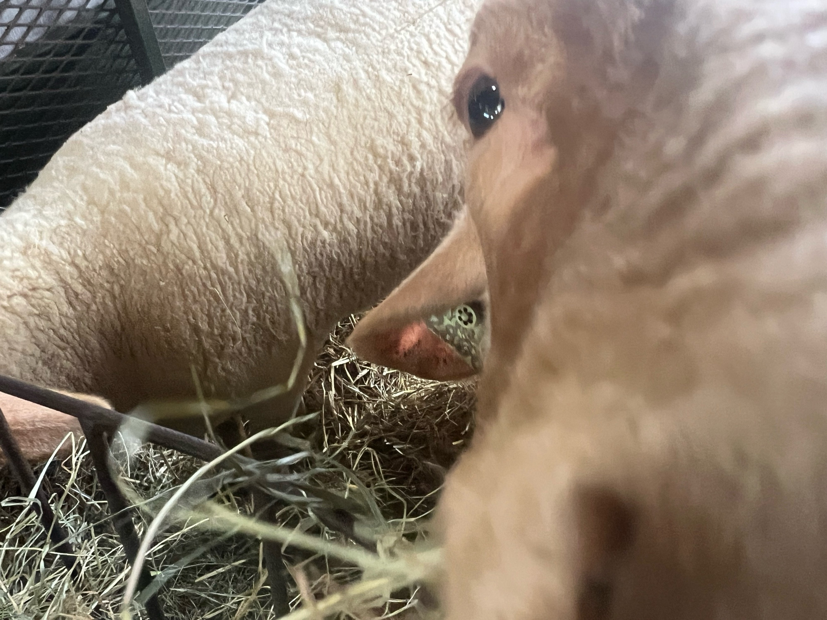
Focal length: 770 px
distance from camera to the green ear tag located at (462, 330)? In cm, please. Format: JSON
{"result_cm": 40.2}
